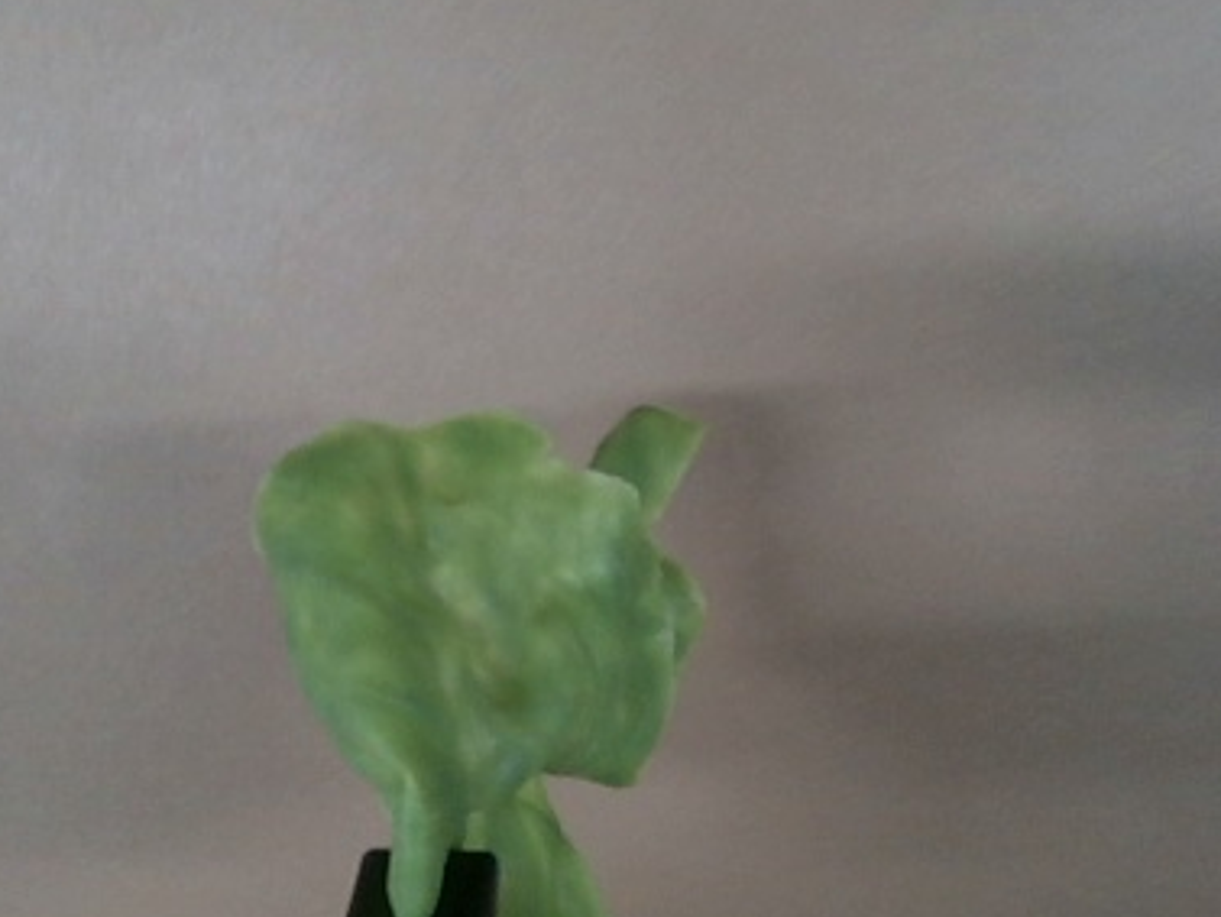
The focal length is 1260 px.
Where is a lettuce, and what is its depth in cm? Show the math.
Pixel: (490, 620)
Endpoints: (315, 708), (668, 708)
Apparent size = 668 - 315 = 353 px
Real size ~ 4.8 cm
Distance = focal length * real size / apparent size = 1260 * 4.8 / 353 = 17.1 cm
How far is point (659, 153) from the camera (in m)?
0.270
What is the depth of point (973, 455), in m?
0.273
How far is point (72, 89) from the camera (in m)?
0.283
